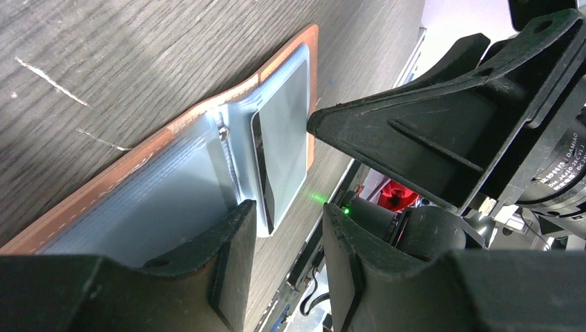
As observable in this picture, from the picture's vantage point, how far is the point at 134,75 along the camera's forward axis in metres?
0.08

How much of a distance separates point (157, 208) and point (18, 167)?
4.2cm

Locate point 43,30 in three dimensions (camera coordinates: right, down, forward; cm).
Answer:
(-5.1, -2.8, 6.1)

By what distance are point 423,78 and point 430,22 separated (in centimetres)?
30.6

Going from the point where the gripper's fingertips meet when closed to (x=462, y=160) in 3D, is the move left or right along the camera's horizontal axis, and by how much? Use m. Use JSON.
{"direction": "right", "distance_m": 0.083}

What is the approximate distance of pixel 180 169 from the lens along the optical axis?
0.348 feet

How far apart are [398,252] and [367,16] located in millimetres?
193

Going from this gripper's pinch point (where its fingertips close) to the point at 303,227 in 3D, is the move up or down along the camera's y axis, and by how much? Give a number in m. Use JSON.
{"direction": "down", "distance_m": 0.038}

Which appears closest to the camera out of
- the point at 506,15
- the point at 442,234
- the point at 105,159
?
the point at 105,159

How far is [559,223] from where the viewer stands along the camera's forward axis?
0.597 ft

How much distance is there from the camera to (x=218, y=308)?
0.07m

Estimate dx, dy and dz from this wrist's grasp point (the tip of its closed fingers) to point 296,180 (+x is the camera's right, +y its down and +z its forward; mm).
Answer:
(5, -9, 49)

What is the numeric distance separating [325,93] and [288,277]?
0.632 ft

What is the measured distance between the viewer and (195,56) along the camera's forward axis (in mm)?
97

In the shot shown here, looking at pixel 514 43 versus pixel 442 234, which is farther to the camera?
pixel 442 234

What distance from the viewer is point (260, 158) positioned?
0.14m

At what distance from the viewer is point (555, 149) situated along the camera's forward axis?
0.15 meters

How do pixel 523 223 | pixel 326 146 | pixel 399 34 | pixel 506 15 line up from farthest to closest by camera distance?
pixel 523 223 > pixel 506 15 > pixel 399 34 > pixel 326 146

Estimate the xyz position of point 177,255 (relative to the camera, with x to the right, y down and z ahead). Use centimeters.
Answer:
(-3.0, 2.3, 7.8)

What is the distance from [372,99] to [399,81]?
0.995 ft

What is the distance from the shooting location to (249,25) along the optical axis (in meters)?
0.11

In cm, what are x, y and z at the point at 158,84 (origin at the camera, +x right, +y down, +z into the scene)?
(-4.0, -2.5, 8.9)

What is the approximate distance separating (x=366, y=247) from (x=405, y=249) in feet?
0.77

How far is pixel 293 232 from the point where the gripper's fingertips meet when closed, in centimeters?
12.0

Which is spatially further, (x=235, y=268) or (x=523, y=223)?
(x=523, y=223)

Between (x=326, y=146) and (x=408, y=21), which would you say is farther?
(x=408, y=21)

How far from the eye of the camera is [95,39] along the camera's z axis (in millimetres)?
70
